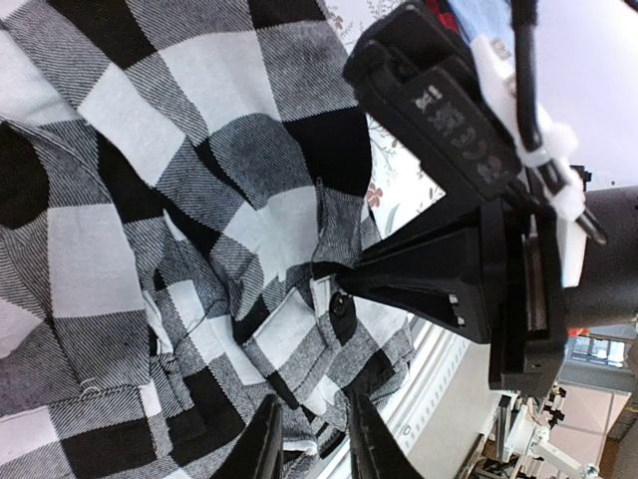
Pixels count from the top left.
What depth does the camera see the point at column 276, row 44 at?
The depth is 12.3 centimeters.
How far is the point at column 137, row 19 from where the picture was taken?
The point at column 137, row 19 sits about 8.8 centimeters away.
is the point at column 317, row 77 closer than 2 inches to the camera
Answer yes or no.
no
